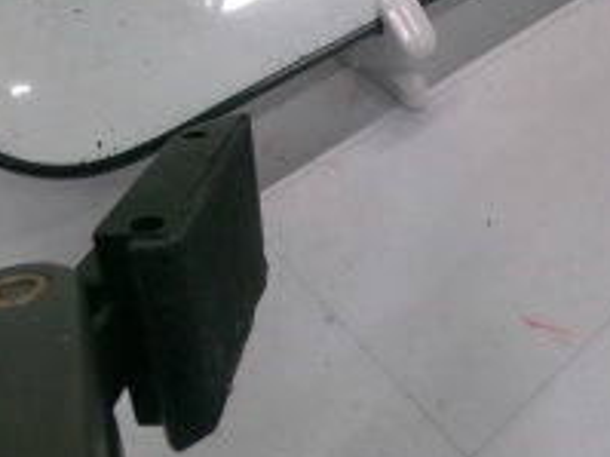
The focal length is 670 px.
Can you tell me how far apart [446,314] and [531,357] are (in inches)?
0.98

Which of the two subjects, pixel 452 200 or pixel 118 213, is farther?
pixel 452 200

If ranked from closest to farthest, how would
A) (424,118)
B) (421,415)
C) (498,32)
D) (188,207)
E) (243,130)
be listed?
(188,207) < (243,130) < (421,415) < (424,118) < (498,32)

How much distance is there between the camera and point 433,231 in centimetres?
18.9

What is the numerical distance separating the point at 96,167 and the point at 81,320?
0.328 feet

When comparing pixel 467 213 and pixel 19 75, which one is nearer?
pixel 19 75

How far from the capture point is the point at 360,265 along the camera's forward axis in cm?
18.4

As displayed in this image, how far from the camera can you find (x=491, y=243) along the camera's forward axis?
0.186 meters

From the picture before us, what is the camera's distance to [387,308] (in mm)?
176

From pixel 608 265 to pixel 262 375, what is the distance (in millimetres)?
100

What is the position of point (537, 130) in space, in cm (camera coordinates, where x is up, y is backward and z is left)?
(3.2, -20.9, -7.6)

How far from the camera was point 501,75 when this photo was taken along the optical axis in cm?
22.4

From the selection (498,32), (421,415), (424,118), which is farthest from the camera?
(498,32)

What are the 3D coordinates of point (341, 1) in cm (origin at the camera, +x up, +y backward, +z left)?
(6.5, -19.1, -1.1)

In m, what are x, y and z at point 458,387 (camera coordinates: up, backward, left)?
(-0.040, -0.162, -0.038)

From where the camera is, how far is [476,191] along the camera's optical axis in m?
0.196

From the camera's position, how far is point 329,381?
16.6 cm

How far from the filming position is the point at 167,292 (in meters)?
0.082

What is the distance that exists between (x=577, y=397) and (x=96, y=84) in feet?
0.461

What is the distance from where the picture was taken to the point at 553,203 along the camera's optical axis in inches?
7.56

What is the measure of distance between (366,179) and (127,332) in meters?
0.125

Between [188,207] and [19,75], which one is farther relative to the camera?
[19,75]

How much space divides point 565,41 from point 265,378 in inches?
6.38
